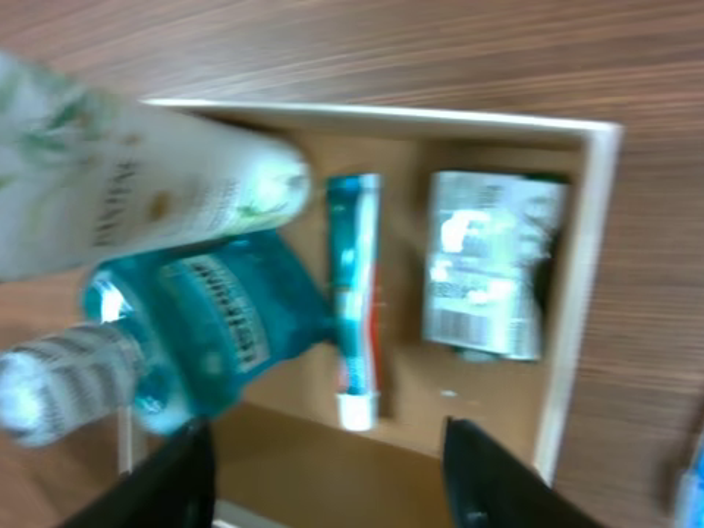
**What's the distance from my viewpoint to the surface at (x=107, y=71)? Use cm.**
I'd estimate 32 cm.

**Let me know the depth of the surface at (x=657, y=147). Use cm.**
About 22 cm from the camera.

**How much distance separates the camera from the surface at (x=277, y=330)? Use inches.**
It's roughly 9 in from the lens.

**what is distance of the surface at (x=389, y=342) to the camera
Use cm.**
It's roughly 28 cm from the lens.

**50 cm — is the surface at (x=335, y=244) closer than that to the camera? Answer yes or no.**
Yes

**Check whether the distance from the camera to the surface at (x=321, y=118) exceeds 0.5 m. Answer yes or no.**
No

